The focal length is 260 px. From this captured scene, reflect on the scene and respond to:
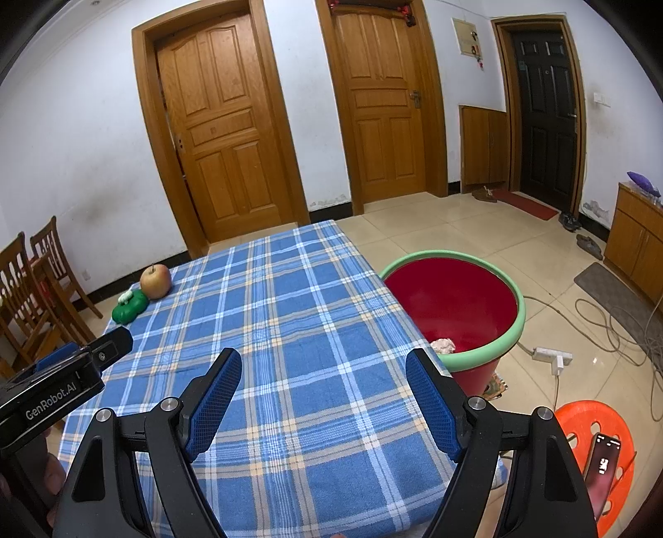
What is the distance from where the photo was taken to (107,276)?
163.1cm

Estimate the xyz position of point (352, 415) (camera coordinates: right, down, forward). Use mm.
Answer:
(24, 120, 211)

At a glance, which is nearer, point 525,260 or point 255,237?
point 525,260

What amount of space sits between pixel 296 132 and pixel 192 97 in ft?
3.020

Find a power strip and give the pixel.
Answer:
(551, 355)

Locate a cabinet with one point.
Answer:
(638,243)

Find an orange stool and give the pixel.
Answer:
[579,422]

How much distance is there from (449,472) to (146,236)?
7.041 feet

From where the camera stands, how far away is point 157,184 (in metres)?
1.435

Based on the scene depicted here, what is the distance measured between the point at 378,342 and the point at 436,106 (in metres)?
2.265

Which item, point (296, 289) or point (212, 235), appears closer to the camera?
point (296, 289)

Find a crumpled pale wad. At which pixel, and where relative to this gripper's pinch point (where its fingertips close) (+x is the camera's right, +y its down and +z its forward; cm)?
(442,344), offset (25.1, 9.7, 37.6)

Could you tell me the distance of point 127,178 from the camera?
132.0 centimetres

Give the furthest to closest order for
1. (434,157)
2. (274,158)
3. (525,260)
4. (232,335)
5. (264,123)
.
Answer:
(434,157), (274,158), (264,123), (525,260), (232,335)

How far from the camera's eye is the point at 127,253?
1.612 metres

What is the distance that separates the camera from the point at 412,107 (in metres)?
1.808

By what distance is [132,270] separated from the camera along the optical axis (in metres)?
1.701

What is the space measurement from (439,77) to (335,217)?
5.238ft

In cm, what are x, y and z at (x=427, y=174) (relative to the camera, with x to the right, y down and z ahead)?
(97.9, -105.8, 218.3)

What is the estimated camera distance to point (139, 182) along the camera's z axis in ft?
4.501

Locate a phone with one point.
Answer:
(602, 464)

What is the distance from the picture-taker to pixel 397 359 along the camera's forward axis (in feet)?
0.831
